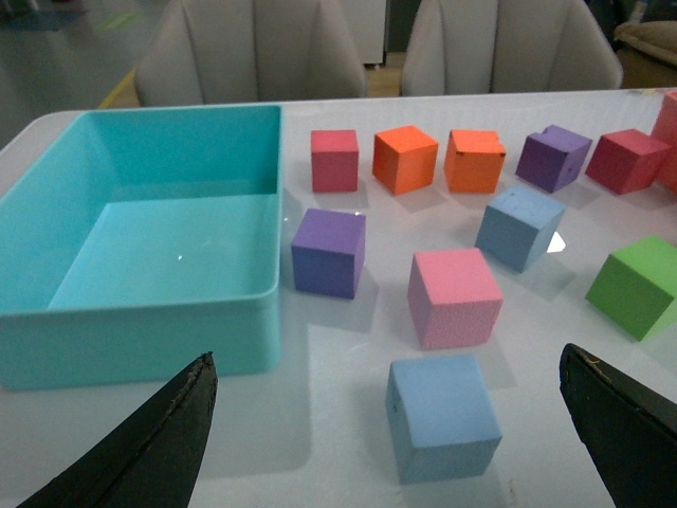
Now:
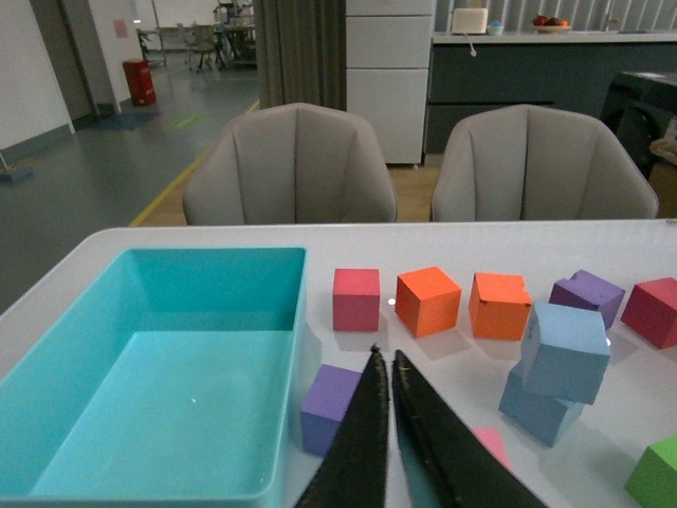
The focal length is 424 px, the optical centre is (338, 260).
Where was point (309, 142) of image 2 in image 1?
[269, 14]
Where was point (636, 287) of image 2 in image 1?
[602, 138]
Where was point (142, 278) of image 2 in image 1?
[107, 147]
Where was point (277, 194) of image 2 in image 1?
[238, 76]
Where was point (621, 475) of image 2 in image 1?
[583, 291]
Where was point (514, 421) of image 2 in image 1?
[490, 257]
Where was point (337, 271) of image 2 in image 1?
[314, 132]
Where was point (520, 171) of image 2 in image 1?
[490, 47]
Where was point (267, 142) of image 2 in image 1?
[222, 15]
